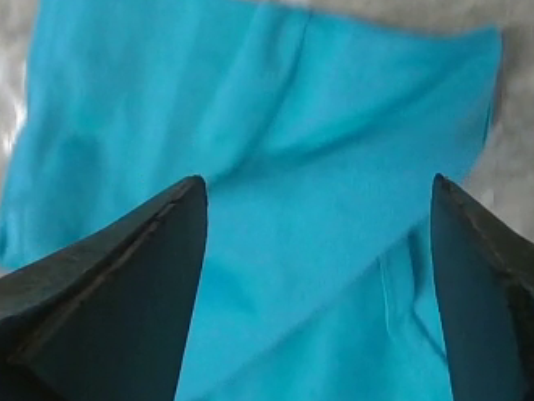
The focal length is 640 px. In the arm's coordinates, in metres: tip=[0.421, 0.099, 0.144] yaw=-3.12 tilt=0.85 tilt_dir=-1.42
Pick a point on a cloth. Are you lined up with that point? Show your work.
Cloth: at (319, 122)
Where the gripper would land if lowered straight down: (367, 151)
Offset right in the picture ≈ -0.023 m
Offset up in the picture ≈ 0.011 m
Picture right, in the arm's axes = (cos(yaw), sin(yaw)) = (cos(-3.12), sin(-3.12)) = (-1.000, -0.022)
Picture up, in the arm's axes = (-sin(yaw), cos(yaw)) = (0.022, -1.000)
Move = offset right · picture right + offset up · picture up = -0.023 · (-1.000, -0.022) + 0.011 · (0.022, -1.000) = (0.023, -0.010) m
New position = tip + move = (0.421, 0.099) + (0.023, -0.010) = (0.444, 0.089) m
Length of the move = √(0.023² + (-0.010)²) = 0.025 m
Lined up (within 0.02 m)? 0.025 ≥ 0.02, so no
